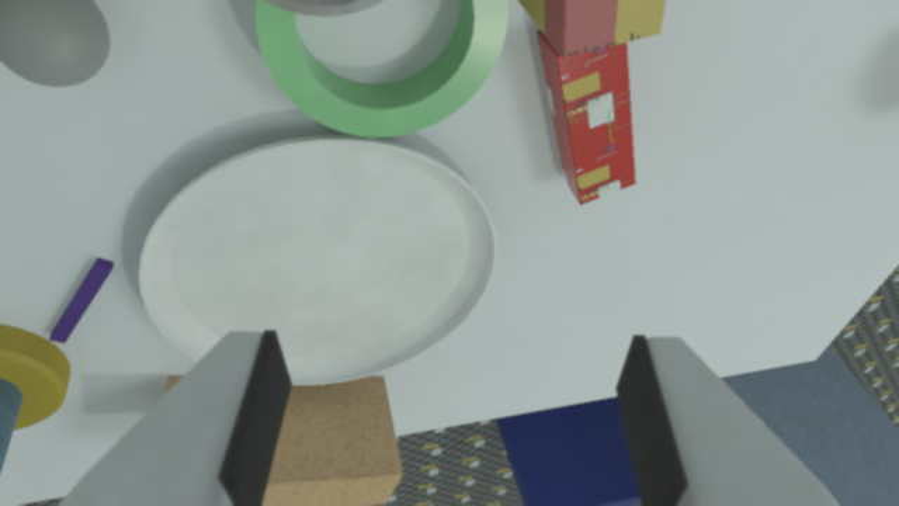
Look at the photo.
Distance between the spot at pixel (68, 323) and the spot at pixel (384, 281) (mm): 186
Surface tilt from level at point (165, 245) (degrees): 28
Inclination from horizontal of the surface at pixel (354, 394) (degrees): 90
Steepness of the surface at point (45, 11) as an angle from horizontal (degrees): 48
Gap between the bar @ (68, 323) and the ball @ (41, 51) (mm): 118
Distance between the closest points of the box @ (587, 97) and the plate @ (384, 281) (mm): 51
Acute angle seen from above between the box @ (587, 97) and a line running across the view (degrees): 74
